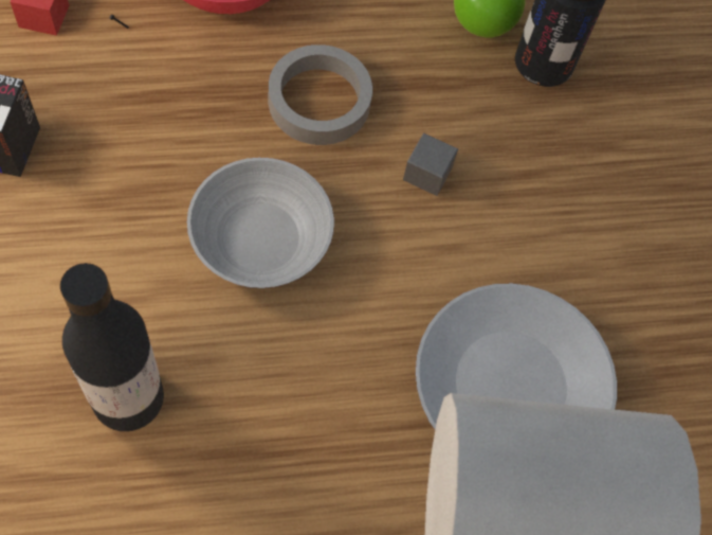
**What is the depth value of the jar at (564, 15)? Use cm.**
92.5 centimeters

**What is the depth value of the point at (464, 510)? Use cm.**
36.4 centimeters

**What is the depth value of the bowl at (260, 223)? Use cm.**
93.4 centimeters

